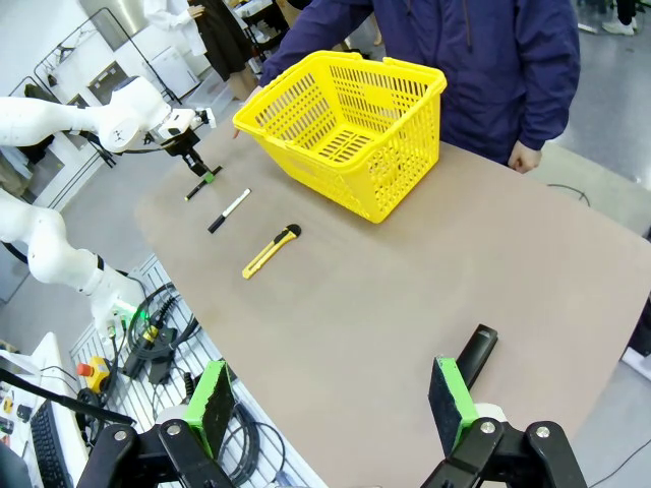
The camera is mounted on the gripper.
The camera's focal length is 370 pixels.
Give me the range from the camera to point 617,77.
Looks like 1.74 meters.
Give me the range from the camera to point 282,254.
Looks like 0.70 meters.
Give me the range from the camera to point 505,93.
Looks like 0.66 meters.
